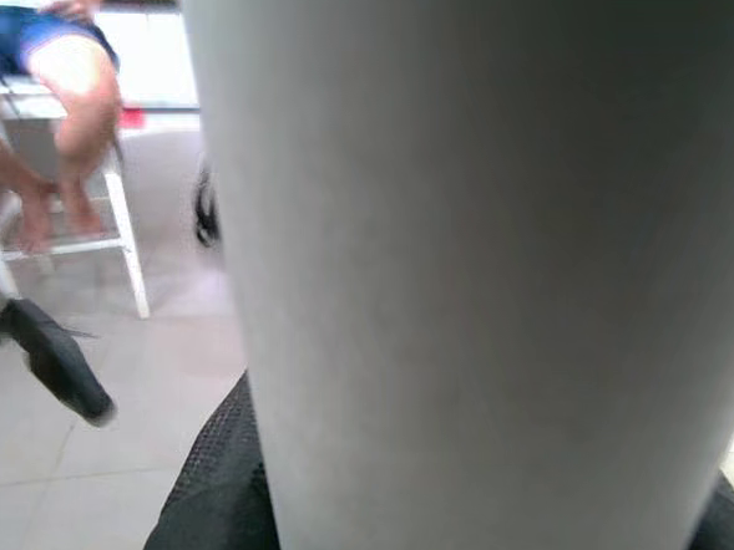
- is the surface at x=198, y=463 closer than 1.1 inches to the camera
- nope
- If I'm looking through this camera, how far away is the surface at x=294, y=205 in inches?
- 1.8 inches
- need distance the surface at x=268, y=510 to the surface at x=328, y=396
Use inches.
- 0.9 inches
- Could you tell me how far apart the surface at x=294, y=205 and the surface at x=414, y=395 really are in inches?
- 0.8 inches
